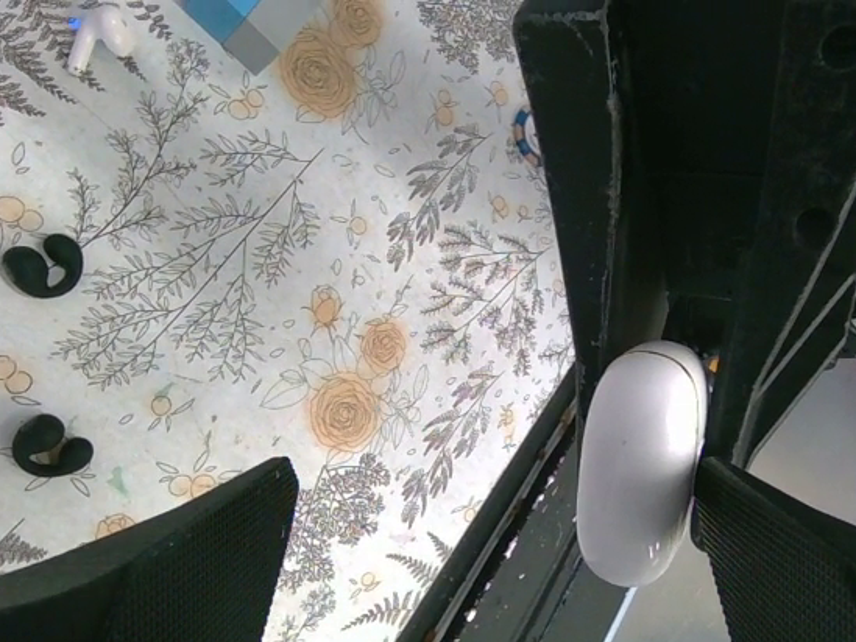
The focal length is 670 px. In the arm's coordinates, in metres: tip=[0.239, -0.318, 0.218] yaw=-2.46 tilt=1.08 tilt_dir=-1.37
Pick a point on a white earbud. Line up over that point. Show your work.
White earbud: at (117, 35)
Going straight down, the gripper lands at: (210, 429)
Error right in the image ≈ -0.041 m
Error up in the image ≈ 0.166 m
Image right, in the arm's axes = (cos(yaw), sin(yaw)) = (cos(-2.46), sin(-2.46)) = (-0.777, -0.630)
Image up, in the arm's axes = (-sin(yaw), cos(yaw)) = (0.630, -0.777)
Move = error right × image right + error up × image up = -0.041 × (-0.777, -0.630) + 0.166 × (0.630, -0.777) = (0.136, -0.103) m
Target = tip + move = (0.239, -0.318) + (0.136, -0.103) = (0.375, -0.421) m
Length of the move = √(0.136² + (-0.103)²) = 0.171 m
Lined up to begin with (within 0.02 m)? 0.171 ≥ 0.02, so no
